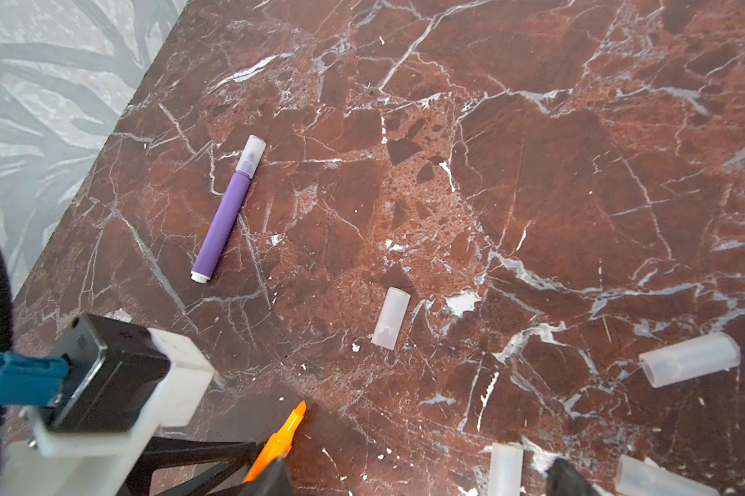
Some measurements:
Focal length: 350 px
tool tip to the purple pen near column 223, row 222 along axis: 235 millimetres.
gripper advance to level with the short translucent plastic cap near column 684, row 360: 66 millimetres.
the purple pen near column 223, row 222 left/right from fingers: Left: 173 millimetres.
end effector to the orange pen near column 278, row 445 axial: 93 millimetres.
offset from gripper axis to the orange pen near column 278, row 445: Left: 89 millimetres, down: 106 millimetres.
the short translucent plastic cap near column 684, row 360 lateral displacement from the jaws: Right: 123 millimetres.
